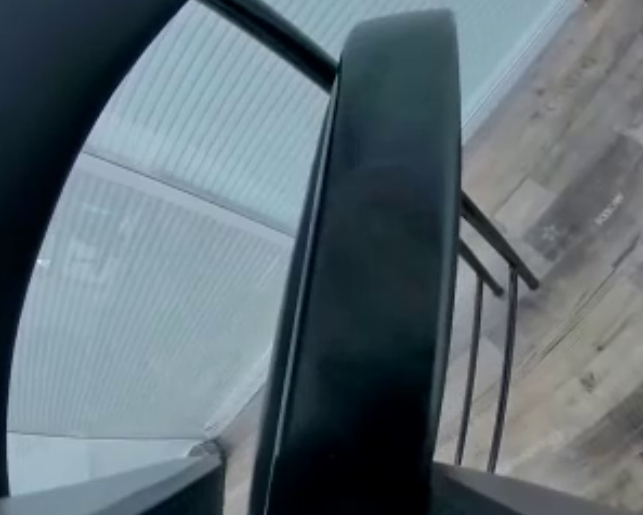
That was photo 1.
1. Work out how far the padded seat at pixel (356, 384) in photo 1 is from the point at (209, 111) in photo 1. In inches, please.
26.5 inches
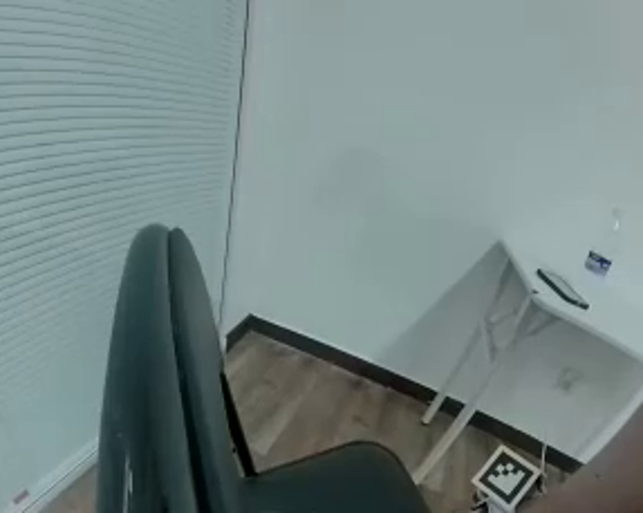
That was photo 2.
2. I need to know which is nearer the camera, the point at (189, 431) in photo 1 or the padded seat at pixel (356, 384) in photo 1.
The padded seat at pixel (356, 384) in photo 1
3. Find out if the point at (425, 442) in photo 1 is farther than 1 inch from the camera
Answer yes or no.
Yes
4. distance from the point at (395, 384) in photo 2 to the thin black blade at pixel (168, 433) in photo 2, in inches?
62.3 inches
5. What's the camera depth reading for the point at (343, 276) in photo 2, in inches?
57.5 inches
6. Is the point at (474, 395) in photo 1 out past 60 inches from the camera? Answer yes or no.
No
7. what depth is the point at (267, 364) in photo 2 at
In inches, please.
57.6 inches
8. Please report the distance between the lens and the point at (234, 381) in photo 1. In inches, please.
47.1 inches
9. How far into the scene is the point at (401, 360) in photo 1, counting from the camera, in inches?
3.2 inches
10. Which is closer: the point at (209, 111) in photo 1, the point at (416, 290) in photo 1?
The point at (416, 290) in photo 1
